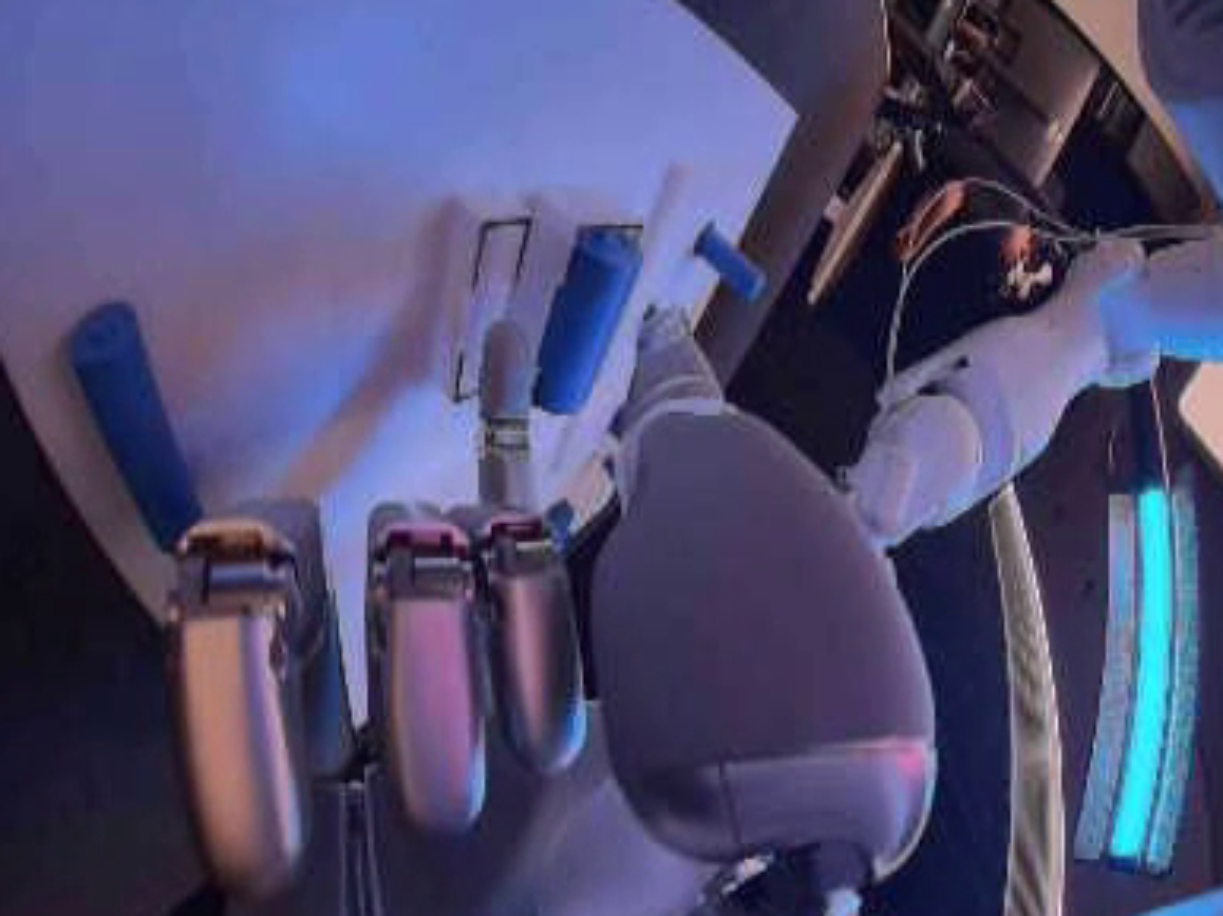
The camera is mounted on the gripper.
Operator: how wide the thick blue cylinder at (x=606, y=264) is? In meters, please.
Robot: 0.022 m.
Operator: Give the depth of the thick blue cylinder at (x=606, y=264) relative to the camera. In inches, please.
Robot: 5.3 in.
